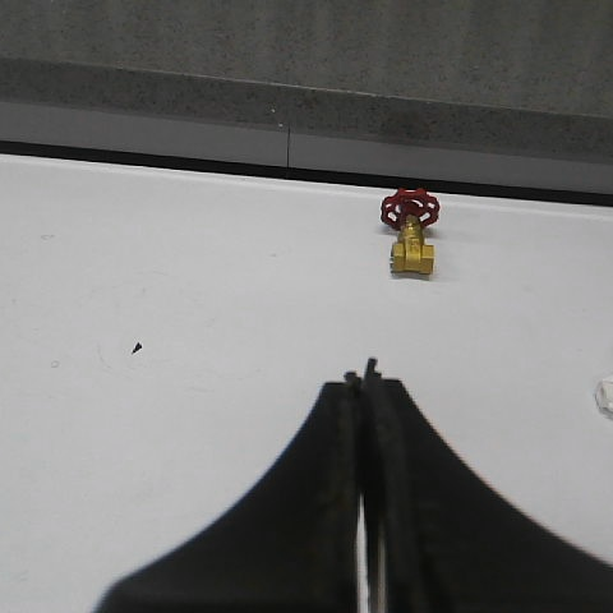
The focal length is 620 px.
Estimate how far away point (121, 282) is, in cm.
48.2
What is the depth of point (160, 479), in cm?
36.4
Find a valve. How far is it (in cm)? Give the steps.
Position in the image: (410, 211)
Opposite edges: (409, 190), (409, 271)
Size in the image = 271 - 190 = 81 px
Physical size ≈ 7.1 cm
Distance from the camera = focal length × physical size / size in the image = 620 × 7.1 / 81 = 54.3 cm
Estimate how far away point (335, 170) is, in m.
0.612
